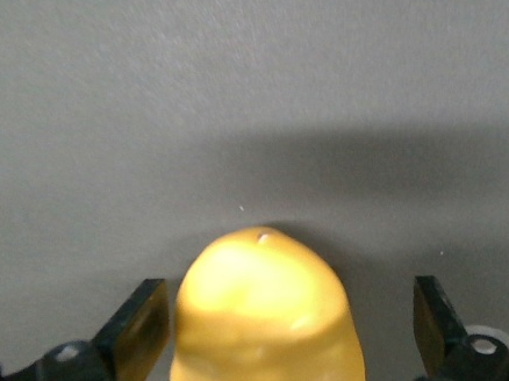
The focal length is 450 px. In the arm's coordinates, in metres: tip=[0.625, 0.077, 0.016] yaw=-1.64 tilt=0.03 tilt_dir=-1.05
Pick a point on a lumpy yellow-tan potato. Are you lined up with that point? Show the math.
Lumpy yellow-tan potato: at (265, 326)
Going straight down, the gripper lands at: (292, 309)
Offset right in the picture ≈ -0.007 m
Offset up in the picture ≈ 0.006 m, after correcting for the viewing angle (in raw pixels, the point is below the landing spot)
Picture right, in the arm's axes = (cos(yaw), sin(yaw)) = (cos(-1.64), sin(-1.64)) = (-0.069, -0.998)
Picture up, in the arm's axes = (-sin(yaw), cos(yaw)) = (0.998, -0.069)
Move = offset right × picture right + offset up × picture up = -0.007 × (-0.069, -0.998) + 0.006 × (0.998, -0.069) = (0.006, 0.007) m
New position = tip + move = (0.625, 0.077) + (0.006, 0.007) = (0.631, 0.084) m
Distance to move = √(0.006² + 0.007²) = 0.009 m
Lined up (within 0.02 m)? 0.009 < 0.02, so yes
